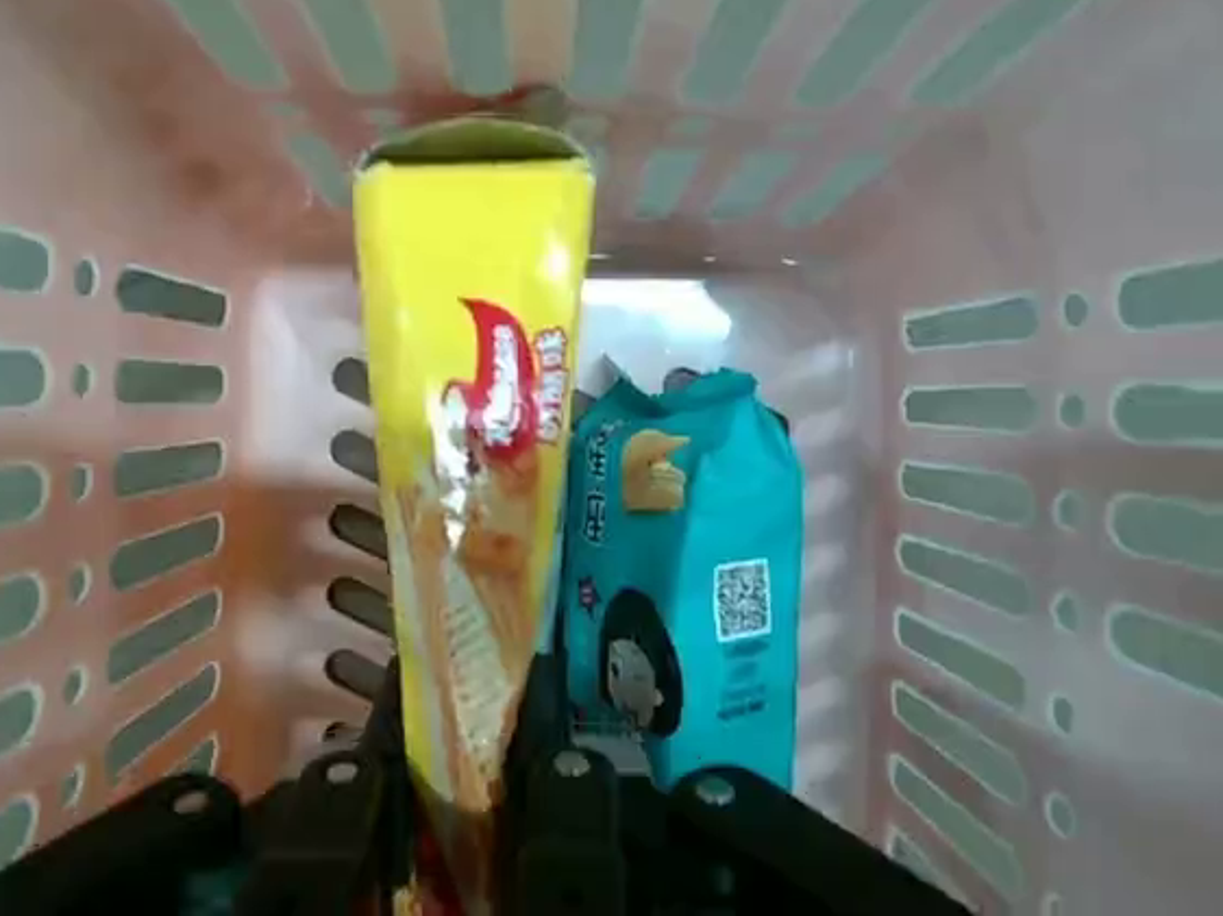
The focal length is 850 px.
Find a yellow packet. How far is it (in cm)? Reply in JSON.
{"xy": [471, 207], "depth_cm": 11.4}
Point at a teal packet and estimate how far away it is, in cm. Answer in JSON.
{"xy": [684, 497], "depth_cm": 15.9}
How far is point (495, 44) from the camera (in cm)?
11.0
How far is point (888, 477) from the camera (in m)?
0.196
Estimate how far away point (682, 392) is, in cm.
16.6
